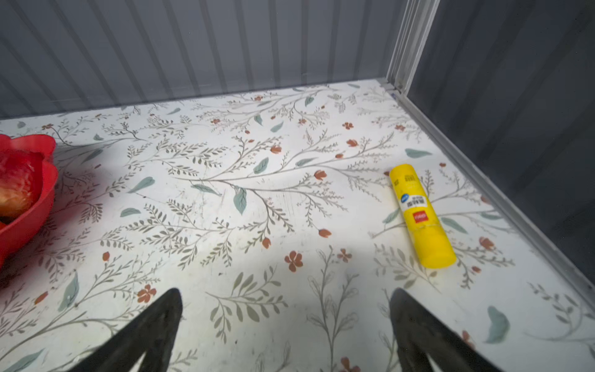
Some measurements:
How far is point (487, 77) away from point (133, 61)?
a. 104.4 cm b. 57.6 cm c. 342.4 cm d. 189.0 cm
b. 57.6 cm
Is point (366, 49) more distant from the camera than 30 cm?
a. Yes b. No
a. Yes
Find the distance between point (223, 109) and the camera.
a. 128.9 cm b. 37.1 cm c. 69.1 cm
b. 37.1 cm
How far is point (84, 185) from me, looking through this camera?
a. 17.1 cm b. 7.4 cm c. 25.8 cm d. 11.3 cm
c. 25.8 cm
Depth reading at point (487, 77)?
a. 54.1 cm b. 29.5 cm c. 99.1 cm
b. 29.5 cm
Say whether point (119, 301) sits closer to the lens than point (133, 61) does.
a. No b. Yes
b. Yes
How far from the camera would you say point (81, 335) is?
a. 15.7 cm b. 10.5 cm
a. 15.7 cm
